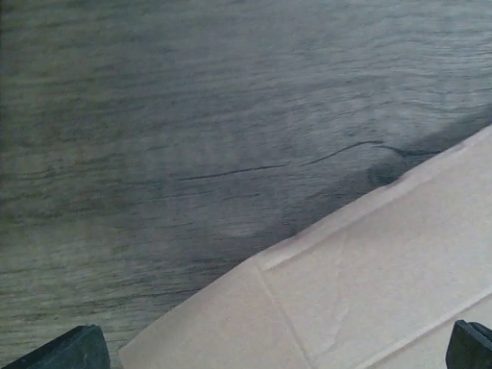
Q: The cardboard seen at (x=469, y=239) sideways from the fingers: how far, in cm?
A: 8.1 cm right
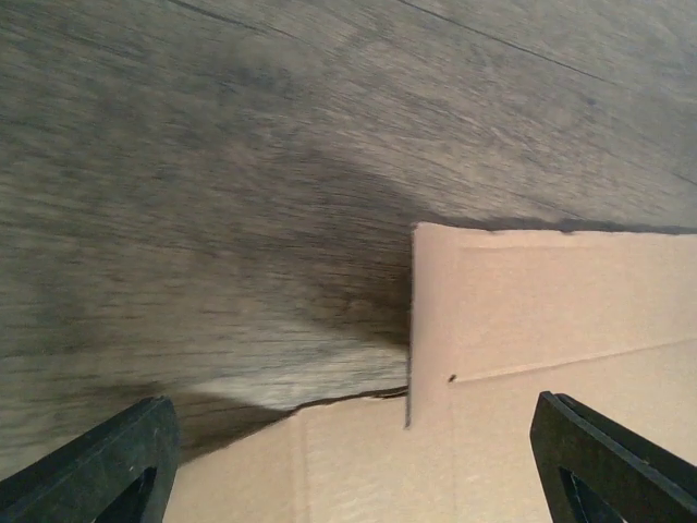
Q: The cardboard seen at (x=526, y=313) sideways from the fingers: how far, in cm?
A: 7.6 cm right
